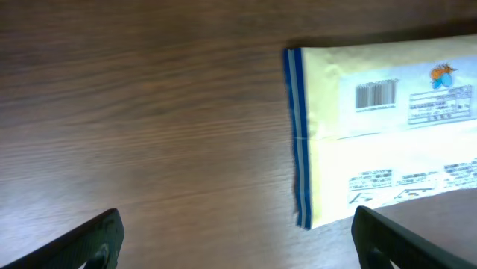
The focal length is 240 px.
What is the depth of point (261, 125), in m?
0.168
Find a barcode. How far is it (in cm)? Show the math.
Location: (375, 93)
Opposite edges: (356, 96), (395, 91)
Size in pixels = √((395 - 356)² + (96 - 91)²) = 39 px
Physical size ≈ 2.6 cm
Distance = focal length × physical size / size in pixels = 240 × 2.6 / 39 = 16.0 cm
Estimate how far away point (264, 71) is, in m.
0.156
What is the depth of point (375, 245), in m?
0.080
